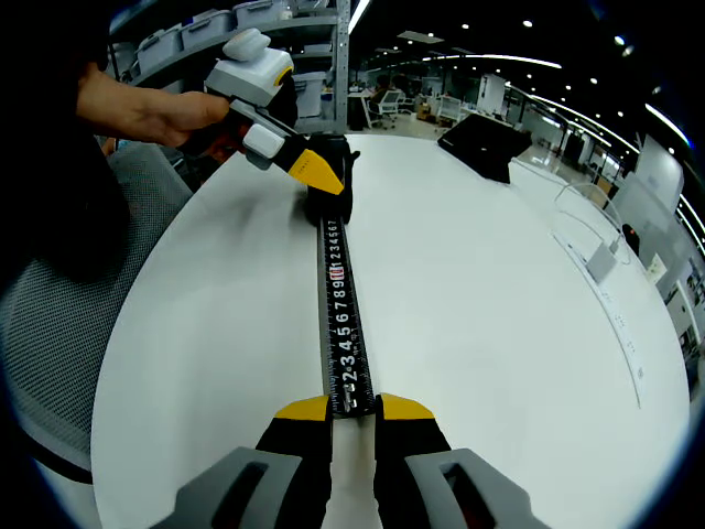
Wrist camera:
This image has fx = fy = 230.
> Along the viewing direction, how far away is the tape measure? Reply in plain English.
Looks like 0.113 m.
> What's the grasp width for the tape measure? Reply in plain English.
Around 0.025 m across.
